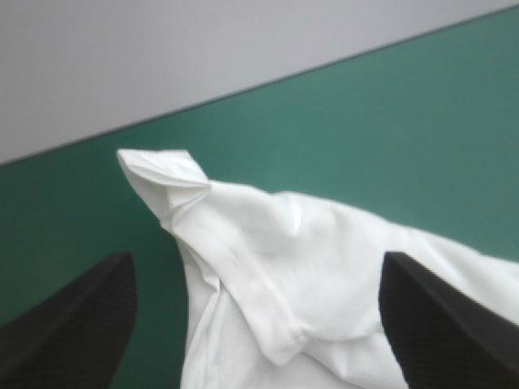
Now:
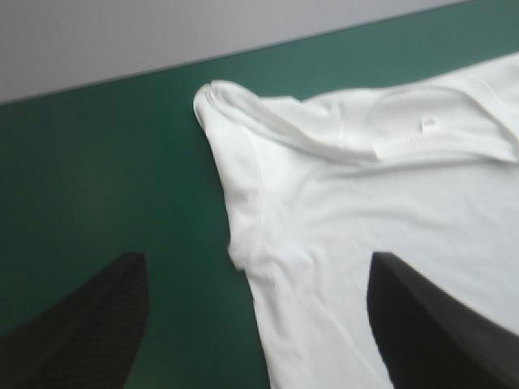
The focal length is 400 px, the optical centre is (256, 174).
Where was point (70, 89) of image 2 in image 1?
out of view
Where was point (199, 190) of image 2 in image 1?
out of view
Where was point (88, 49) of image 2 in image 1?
out of view
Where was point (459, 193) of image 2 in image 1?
out of view
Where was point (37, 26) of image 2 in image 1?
out of view
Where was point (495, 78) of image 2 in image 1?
out of view
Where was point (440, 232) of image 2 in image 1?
out of view
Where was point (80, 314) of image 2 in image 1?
on the gripper
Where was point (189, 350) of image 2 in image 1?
out of view
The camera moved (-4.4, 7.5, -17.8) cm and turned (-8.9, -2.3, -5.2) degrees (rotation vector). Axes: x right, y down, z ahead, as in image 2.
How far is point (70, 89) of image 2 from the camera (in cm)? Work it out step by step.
Match in image 1: out of view, so can't triangulate
Depth by eye ≈ 47.8 cm
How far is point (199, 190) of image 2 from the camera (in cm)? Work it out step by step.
Match in image 1: out of view, so can't triangulate
Depth by eye ≈ 41.7 cm
